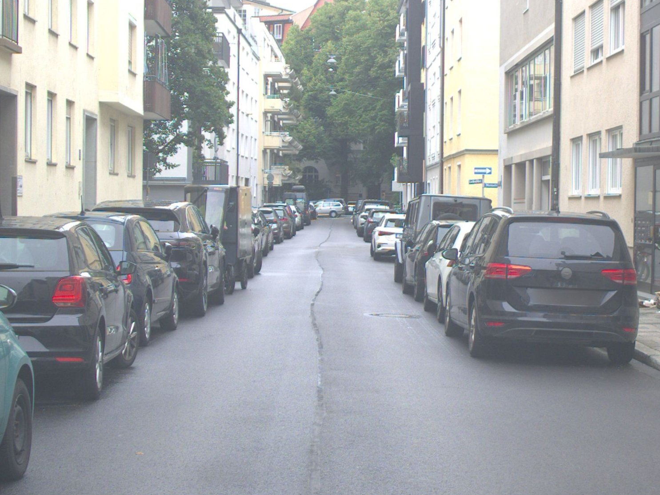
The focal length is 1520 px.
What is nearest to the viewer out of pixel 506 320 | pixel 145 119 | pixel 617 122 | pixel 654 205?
pixel 506 320

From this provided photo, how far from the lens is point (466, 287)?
18.7 metres

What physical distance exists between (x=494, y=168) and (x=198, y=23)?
628 inches

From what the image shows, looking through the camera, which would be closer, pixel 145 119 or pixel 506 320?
pixel 506 320

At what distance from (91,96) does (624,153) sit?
13.0m

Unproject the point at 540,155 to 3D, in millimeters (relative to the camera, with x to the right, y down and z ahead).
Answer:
(5861, -2555, 42463)

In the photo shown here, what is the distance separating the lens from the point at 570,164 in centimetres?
3669

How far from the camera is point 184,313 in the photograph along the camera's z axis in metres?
19.0

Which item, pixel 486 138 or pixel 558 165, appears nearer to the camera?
pixel 558 165

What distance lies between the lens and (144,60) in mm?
43781

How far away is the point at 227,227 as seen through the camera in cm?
2814

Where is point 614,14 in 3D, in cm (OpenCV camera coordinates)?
(598, -486, 3204)

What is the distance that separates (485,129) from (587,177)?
29.6m

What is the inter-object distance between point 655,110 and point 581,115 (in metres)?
8.13

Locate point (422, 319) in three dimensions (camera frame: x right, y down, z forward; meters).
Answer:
(1.35, 1.04, 22.35)

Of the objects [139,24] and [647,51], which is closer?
[647,51]

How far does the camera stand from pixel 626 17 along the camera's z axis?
100ft

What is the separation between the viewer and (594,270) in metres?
15.9

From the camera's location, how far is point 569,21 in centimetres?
3781

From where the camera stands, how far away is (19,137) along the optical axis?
29198 mm

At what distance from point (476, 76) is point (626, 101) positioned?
35766mm

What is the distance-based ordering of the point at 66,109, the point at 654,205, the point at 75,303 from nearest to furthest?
1. the point at 75,303
2. the point at 654,205
3. the point at 66,109

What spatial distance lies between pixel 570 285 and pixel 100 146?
2504 centimetres
